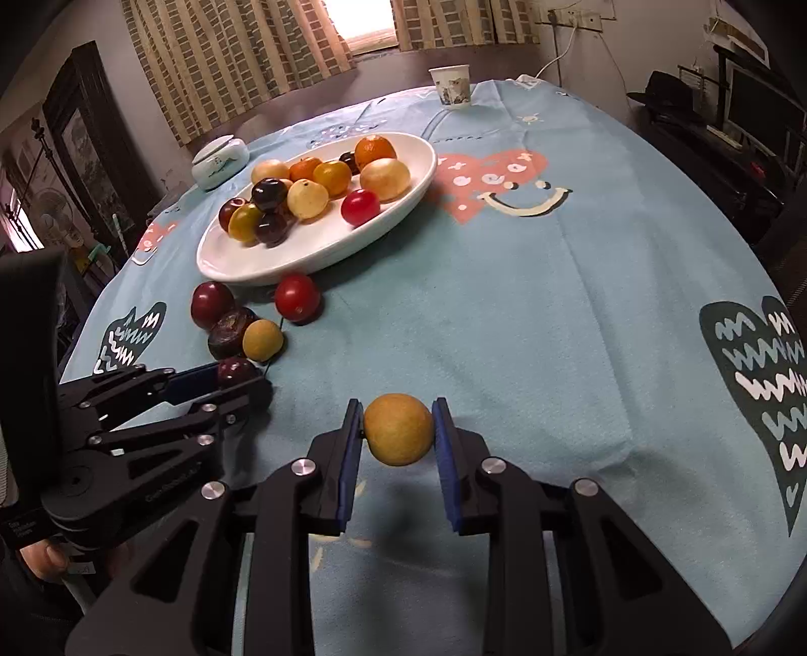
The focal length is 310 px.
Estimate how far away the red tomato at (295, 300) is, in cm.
20.4
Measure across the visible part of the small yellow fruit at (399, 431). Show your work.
True size ≈ 2.7 cm
Edges: (399, 393), (399, 466)
Apparent size = 466 - 393 = 73 px
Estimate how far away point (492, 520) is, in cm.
6.4
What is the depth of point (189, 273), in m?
0.310
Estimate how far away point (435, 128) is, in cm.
38.3
